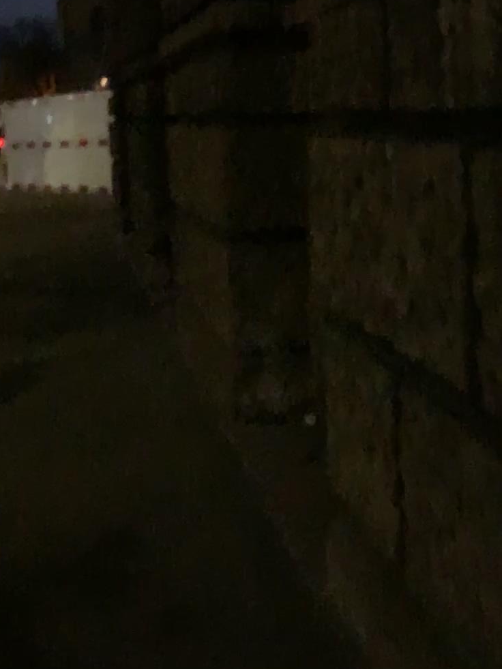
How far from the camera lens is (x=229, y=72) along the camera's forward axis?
4.54 meters

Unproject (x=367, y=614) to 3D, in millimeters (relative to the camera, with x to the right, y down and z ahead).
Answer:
(285, 677, 2753)

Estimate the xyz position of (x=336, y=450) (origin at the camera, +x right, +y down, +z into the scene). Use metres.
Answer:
(0.22, 0.30, 2.90)

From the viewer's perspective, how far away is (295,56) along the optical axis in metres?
4.24

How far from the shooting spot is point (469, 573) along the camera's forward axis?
204cm

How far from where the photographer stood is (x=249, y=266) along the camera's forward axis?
4.80m

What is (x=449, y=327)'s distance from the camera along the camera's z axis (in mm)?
2041

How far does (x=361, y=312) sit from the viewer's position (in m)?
2.62

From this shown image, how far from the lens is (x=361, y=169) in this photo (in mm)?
2562

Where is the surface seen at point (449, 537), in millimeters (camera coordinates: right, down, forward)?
(377, 383, 2127)

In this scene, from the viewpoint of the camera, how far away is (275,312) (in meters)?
4.82

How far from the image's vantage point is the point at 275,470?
4.10 metres
